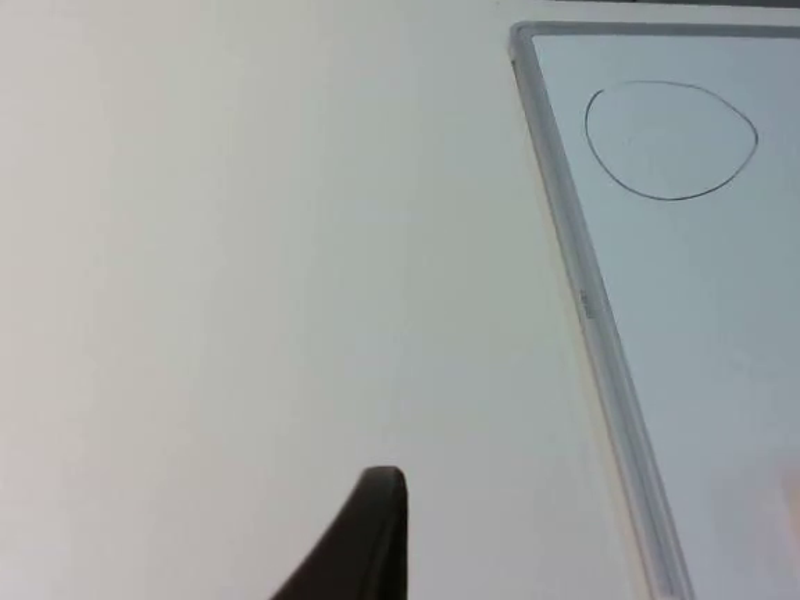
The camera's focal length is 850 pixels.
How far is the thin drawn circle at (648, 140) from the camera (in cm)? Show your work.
True size ≈ 12.6 cm
Edge pixels: (586, 140), (759, 140)
Apparent size = 759 - 586 = 173 px
Distance from the camera = focal length × true size / apparent size = 850 × 12.6 / 173 = 61.9 cm
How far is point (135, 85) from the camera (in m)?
0.609
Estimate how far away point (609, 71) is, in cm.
66.2
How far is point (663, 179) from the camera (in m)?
0.581
